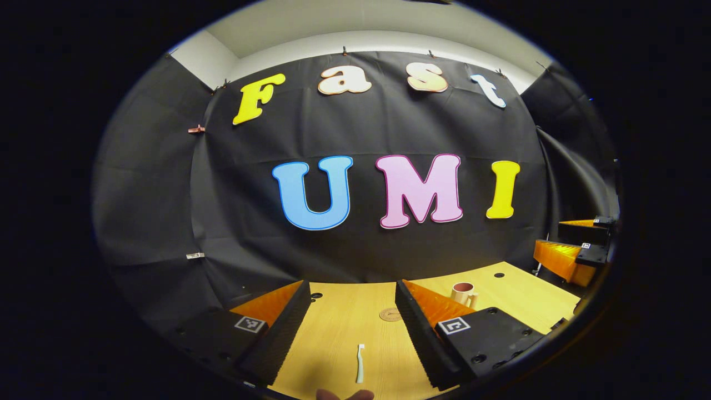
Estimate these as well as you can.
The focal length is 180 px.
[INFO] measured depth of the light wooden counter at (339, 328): 43.8 cm.
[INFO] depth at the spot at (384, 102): 63.8 cm.
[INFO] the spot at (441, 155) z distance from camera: 64.0 cm.
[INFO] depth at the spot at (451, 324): 6.3 cm.
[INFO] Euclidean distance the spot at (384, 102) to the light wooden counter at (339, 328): 98.1 cm.
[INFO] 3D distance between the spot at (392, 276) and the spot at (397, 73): 109.5 cm.
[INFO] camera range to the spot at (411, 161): 65.2 cm.
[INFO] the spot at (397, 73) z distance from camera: 61.3 cm.
